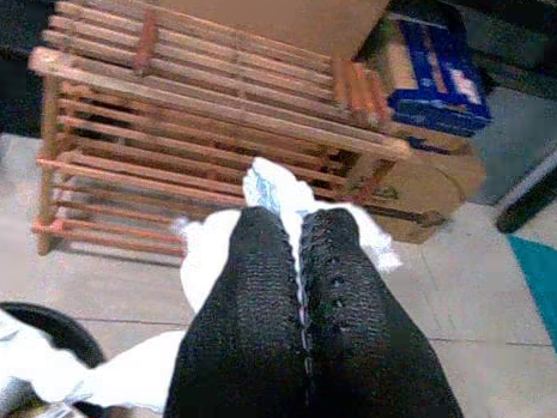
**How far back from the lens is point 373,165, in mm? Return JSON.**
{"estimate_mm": 1098}

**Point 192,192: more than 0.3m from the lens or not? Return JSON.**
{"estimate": true}

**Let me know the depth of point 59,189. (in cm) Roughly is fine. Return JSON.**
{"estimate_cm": 103}

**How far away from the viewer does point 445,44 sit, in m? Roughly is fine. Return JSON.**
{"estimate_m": 1.14}

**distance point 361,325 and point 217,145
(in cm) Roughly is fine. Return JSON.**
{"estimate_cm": 93}

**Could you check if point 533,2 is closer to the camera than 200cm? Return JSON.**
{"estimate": true}

